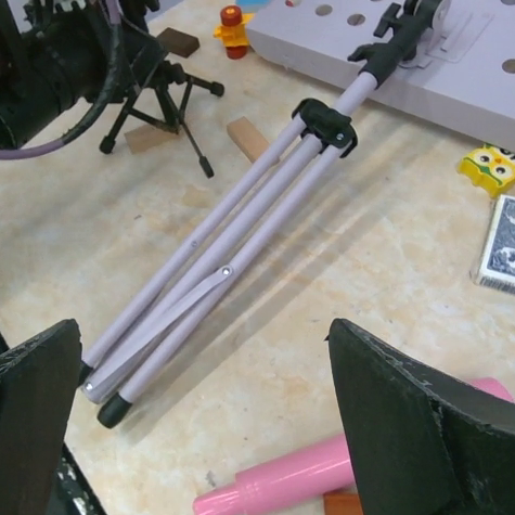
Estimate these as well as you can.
Should a planner that only sees the right half of the picture be able to grasp the yellow owl toy? Yes
Pulling the yellow owl toy to centre it in the picture: is the leading edge its left or right side? Left
Suppose the gripper picks items starting from the bottom of the frame and working up. Which of the yellow owl toy or the pink microphone does it pick first? The pink microphone
If the picture were flipped upside down, would the yellow owl toy be below the pink microphone? Yes
To bring the pink microphone within the gripper's grasp, should the gripper travel toward the camera image's right side? Yes
